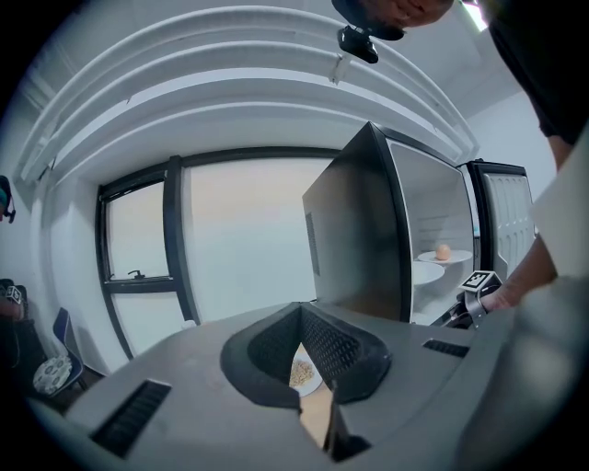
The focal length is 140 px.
**Question:** How far off is the spot at pixel (392,161) from whoever took this picture? (in cm)
**Answer:** 14.7

**Question:** Is the spot at pixel (329,181) further away from the camera than the spot at pixel (391,233)? Reply YES or NO.
**Answer:** YES

**Question:** Need to know the nearer one: the spot at pixel (328,220) or the spot at pixel (225,215).
**Answer:** spot at pixel (328,220)

**Question:** Is the spot at pixel (371,171) nearer the camera than the spot at pixel (277,161), or is it the reverse?
**Answer:** spot at pixel (371,171)

**Question:** For the log: distance between the spot at pixel (371,171) and the spot at pixel (277,161)? (in cm)
**Answer:** 96.6

